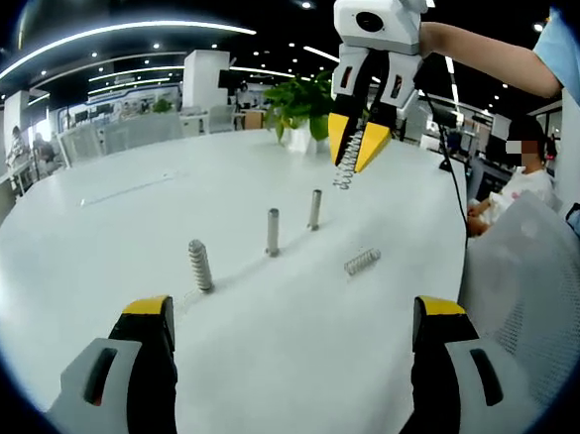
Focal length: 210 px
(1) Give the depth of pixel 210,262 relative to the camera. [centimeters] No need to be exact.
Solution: 23
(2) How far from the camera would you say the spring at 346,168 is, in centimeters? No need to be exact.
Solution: 19
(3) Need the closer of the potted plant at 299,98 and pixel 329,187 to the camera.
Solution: pixel 329,187
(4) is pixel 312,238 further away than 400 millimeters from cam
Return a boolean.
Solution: False
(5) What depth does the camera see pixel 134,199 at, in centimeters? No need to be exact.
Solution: 34
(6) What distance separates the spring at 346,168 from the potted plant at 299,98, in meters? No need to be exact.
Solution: 0.52
